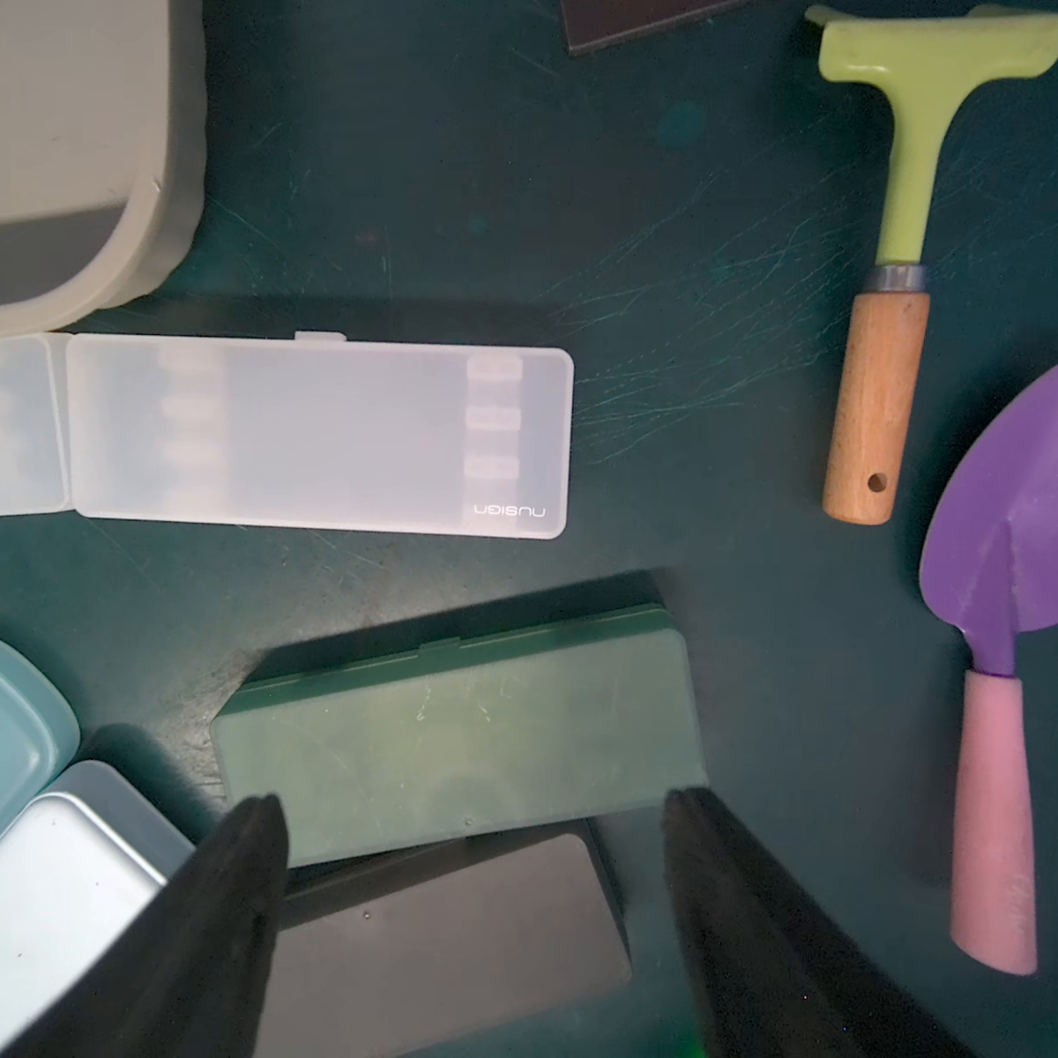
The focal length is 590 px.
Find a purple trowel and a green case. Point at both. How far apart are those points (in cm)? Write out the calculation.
Purple trowel: pixel (1027, 512), depth ≈ 23.5 cm
Green case: pixel (457, 741), depth ≈ 24.0 cm
Offset in the image plane ≈ 24.2 cm
Depth offset = 24.0 - 23.5 = 0.5 cm
Total distance = √(offset in the image plane² + depth offset²) = √(24.2² + 0.5²) = 24.2 cm
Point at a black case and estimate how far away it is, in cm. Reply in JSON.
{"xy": [439, 935], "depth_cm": 25.4}
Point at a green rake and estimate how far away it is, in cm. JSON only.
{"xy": [875, 393], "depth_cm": 21.6}
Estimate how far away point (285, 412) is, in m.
0.231
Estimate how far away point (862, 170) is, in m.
0.229
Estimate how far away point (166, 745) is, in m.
0.273
